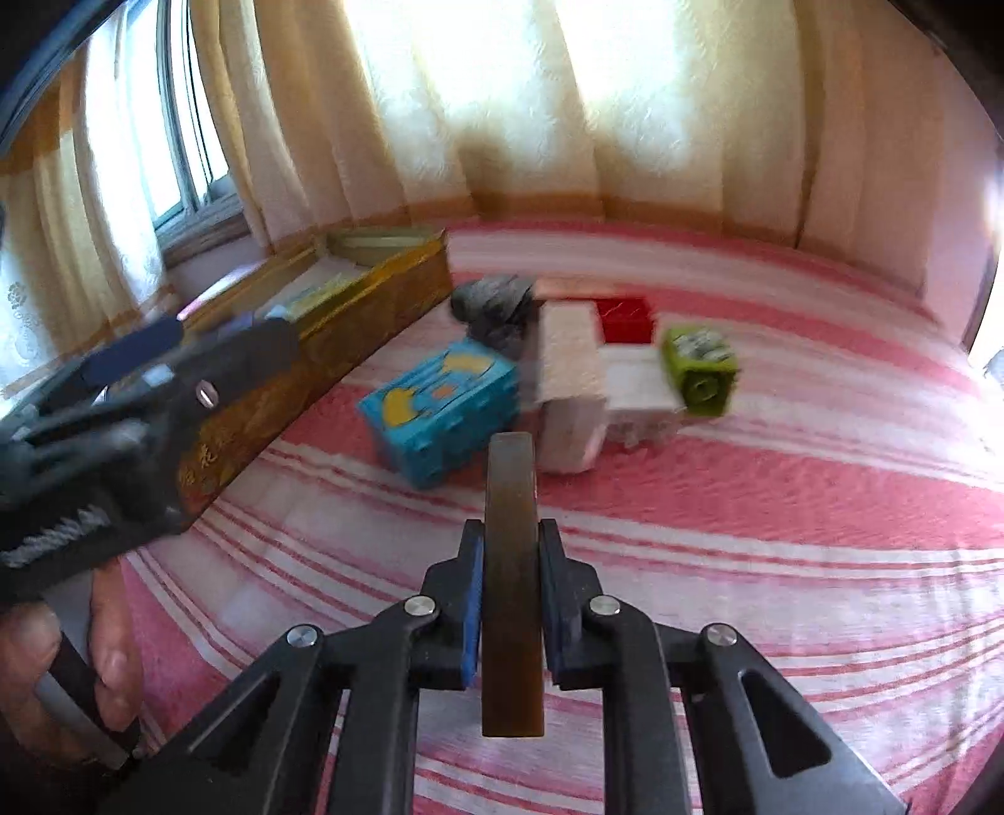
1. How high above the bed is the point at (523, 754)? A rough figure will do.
0.00 m
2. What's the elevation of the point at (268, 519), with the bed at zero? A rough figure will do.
0.00 m
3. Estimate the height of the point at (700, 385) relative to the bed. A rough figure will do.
0.02 m
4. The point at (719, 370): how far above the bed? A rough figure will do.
0.03 m
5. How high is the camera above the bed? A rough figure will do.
0.13 m
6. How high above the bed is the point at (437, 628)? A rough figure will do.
0.05 m
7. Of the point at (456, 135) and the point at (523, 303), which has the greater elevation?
the point at (456, 135)
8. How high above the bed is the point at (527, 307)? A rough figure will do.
0.04 m
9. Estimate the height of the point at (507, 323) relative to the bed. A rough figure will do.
0.03 m
